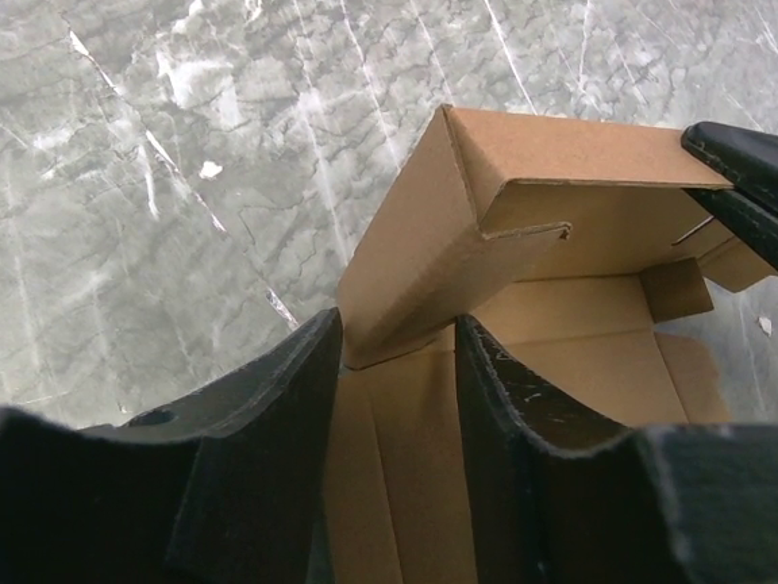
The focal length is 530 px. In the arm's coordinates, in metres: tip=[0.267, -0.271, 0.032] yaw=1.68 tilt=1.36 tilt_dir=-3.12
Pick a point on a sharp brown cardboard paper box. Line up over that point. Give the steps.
Sharp brown cardboard paper box: pixel (549, 279)
Going straight down, the gripper lands at: (395, 325)
Offset right in the picture: about 0.064 m
Offset up in the picture: about 0.032 m
Picture right, in the arm's axes = (cos(yaw), sin(yaw)) = (cos(1.68), sin(1.68)) = (-0.109, 0.994)
Picture up, in the arm's axes = (-sin(yaw), cos(yaw)) = (-0.994, -0.109)
Move = offset right * picture right + offset up * picture up = 0.064 * (-0.109, 0.994) + 0.032 * (-0.994, -0.109) = (-0.039, 0.060) m
New position = tip + move = (0.267, -0.271) + (-0.039, 0.060) = (0.228, -0.211) m
Distance to move = sqrt((-0.039)^2 + 0.060^2) = 0.072 m
Lined up already (within 0.02 m)? 0.072 >= 0.02, so no
